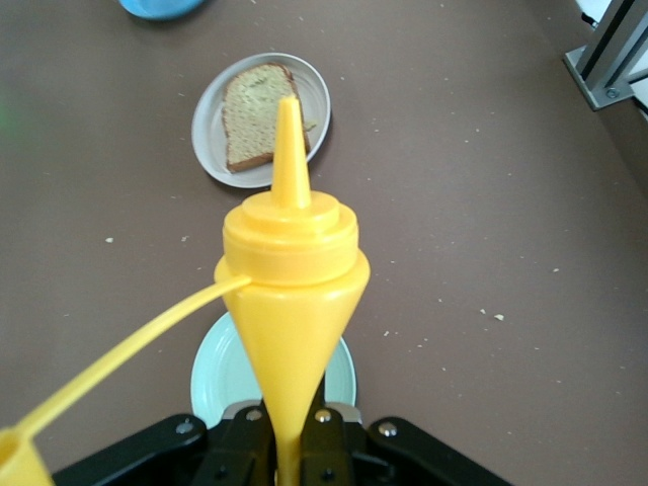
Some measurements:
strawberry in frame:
false
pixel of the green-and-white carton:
not in view
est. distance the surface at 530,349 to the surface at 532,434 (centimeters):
8.3
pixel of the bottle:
294,273
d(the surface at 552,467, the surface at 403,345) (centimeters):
17.9
